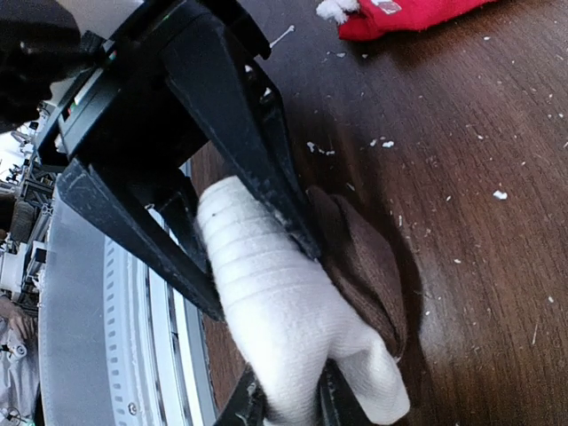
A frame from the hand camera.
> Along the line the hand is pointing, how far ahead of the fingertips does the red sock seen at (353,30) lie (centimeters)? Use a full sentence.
The gripper's remaining advance to be level with the red sock seen at (353,30) is 9.5 centimeters.
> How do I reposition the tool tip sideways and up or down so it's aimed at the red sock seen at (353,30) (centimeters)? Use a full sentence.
The alignment correction needed for the red sock seen at (353,30) in the gripper's frame is 3.2 centimeters right and 11.9 centimeters up.
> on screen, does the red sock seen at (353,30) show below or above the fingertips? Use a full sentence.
In the image, the red sock seen at (353,30) is above the fingertips.
